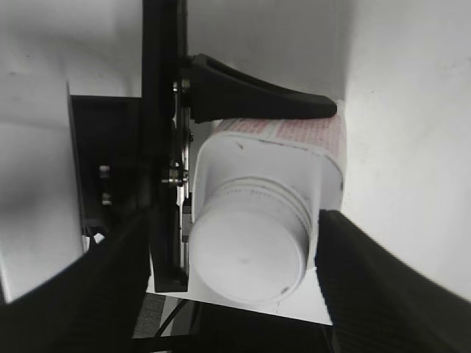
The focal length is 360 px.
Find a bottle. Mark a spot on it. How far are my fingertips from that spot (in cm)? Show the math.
Where the fingertips would meet: at (233, 238), depth ≈ 12.1 cm
Bottle: at (267, 174), depth ≈ 12.7 cm
Ahead = object depth − fingertip depth = 12.7 − 12.1 = 0.6 cm
Right of the fingertips ≈ 1.2 cm
Down from the fingertips ≈ -2.1 cm
Straight-line distance = √(ahead² + right² + down²) = √(0.6² + 1.2² + (-2.1)²) = 2.5 cm
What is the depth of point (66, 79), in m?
0.243
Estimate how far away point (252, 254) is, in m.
0.116
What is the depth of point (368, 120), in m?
0.211
